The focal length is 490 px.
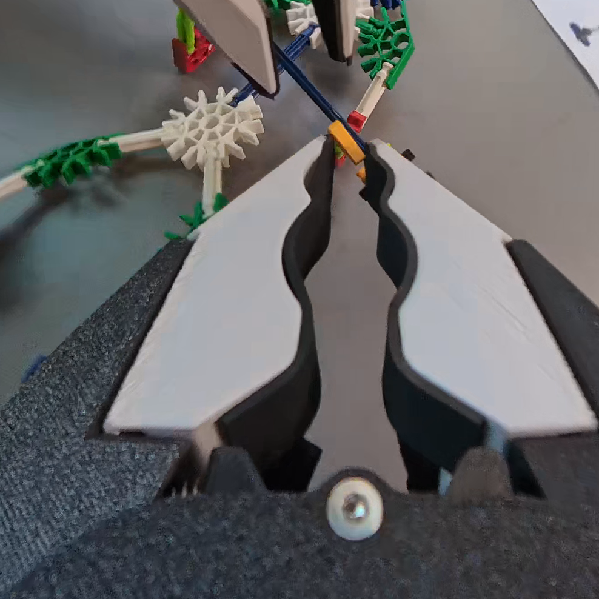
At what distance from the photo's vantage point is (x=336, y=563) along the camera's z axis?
0.06 meters

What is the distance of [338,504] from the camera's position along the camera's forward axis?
0.06 m

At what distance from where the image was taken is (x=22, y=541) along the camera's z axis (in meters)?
0.06

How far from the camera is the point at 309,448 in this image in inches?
6.86

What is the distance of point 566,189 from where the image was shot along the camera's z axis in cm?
19.8

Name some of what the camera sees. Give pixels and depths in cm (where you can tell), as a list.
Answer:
- white star wheel [213,128]: 17.6 cm
- orange clip [345,138]
- blue rod [307,83]: 16.6 cm

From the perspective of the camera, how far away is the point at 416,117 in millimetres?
203

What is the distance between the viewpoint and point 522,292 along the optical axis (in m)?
0.08
